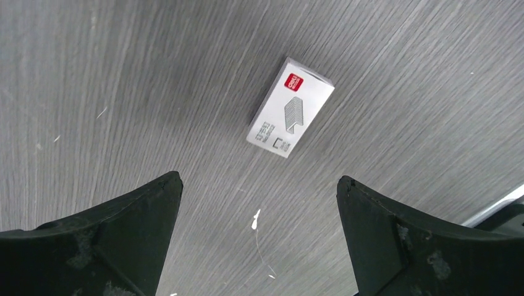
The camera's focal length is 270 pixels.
Operator: How much more forward travel do the fingers need to be level with the white box at (x=301, y=90)? Give it in m. Number only.
Robot: 0.04
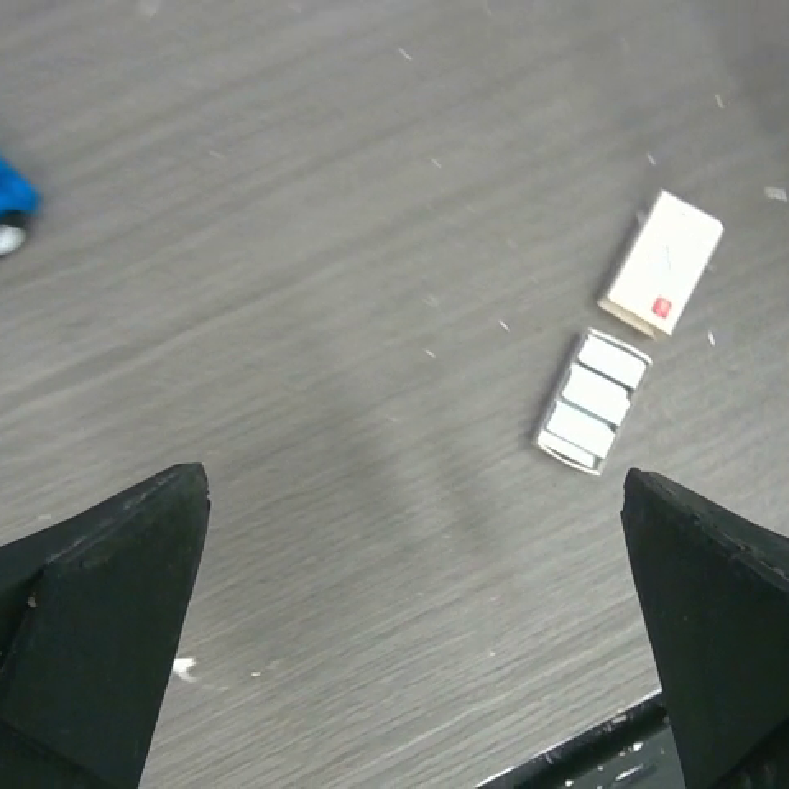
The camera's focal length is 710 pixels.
Operator: How much more forward travel do the fingers need to be level with the small white red-marked box at (x=645, y=299)? Give it in m. Number only.
Robot: 0.14
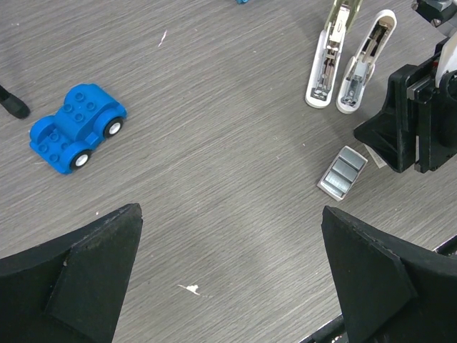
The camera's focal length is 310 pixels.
Operator: How much more forward travel do the fingers need to be level with the blue toy car at (x=68, y=133)? Give it in m. Number only.
Robot: 0.15
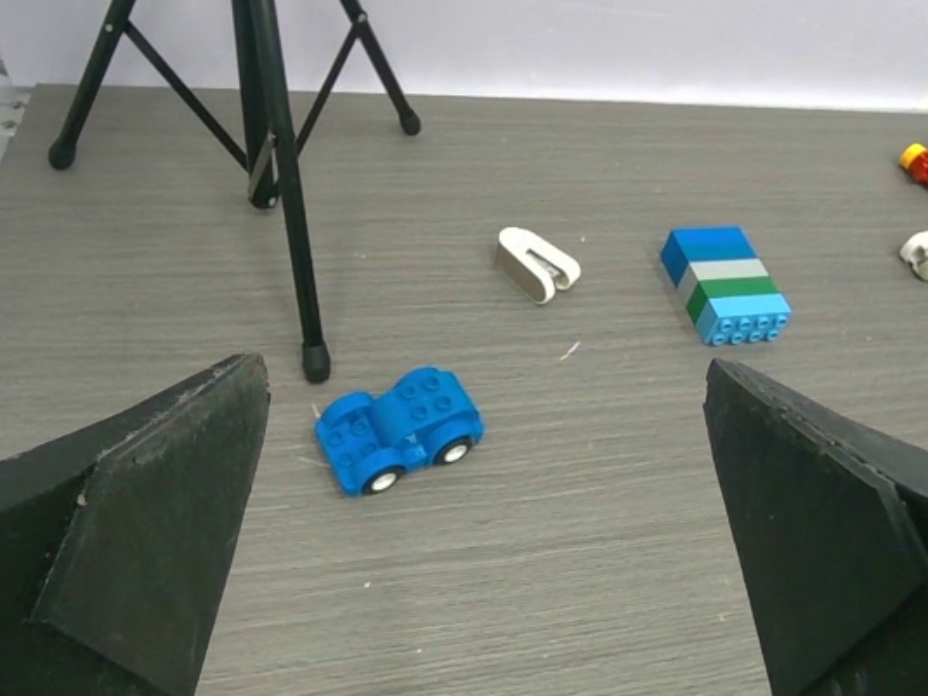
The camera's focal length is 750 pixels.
Operator: How much more forward travel do the fingers need to be level with the small white clip at (x=542, y=269)? Give it in m. Number only.
Robot: 0.29
